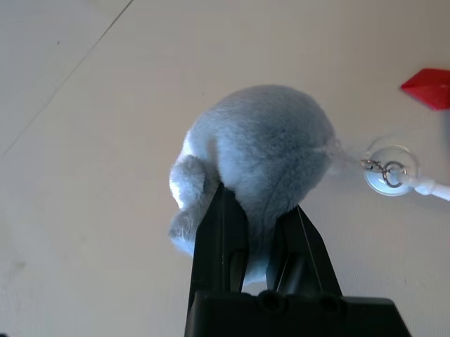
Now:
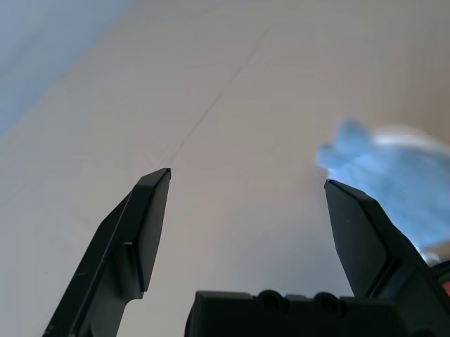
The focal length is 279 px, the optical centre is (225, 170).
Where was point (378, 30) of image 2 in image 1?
out of view
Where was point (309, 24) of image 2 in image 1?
out of view
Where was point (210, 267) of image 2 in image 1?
[240, 21]
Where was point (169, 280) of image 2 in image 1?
[185, 42]
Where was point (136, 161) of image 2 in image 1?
out of view
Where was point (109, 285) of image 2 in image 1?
on the gripper
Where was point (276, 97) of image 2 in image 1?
out of view
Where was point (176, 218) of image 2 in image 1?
out of view
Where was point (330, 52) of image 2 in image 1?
out of view
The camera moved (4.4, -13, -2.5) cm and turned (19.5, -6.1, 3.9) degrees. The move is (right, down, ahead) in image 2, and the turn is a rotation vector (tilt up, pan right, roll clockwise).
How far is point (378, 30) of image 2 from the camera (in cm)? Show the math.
In image 1: out of view, so can't triangulate
Depth by eye ≈ 32.9 cm
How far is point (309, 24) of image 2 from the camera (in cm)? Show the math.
In image 1: out of view, so can't triangulate
Depth by eye ≈ 37.1 cm
